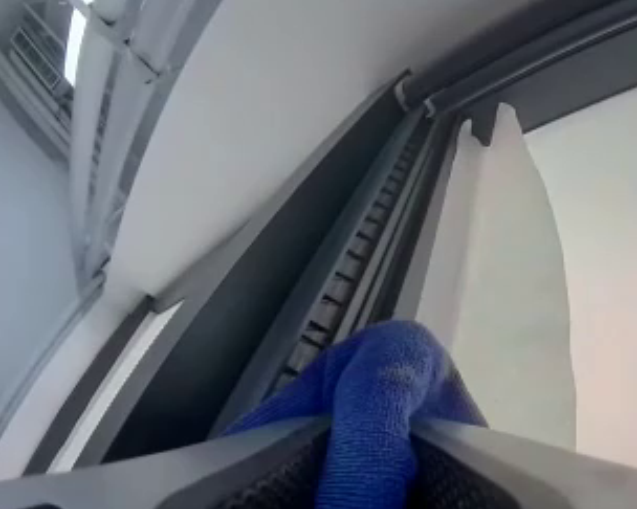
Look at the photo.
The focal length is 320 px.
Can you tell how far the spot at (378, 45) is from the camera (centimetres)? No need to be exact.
36 cm, roughly.

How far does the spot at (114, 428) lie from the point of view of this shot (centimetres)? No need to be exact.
It's roughly 10 cm from the lens.

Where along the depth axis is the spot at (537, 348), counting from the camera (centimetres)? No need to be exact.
Around 12 cm.

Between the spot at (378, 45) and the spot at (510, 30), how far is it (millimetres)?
I get 195 mm.

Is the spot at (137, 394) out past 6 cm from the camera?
yes

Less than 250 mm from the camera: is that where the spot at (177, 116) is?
no

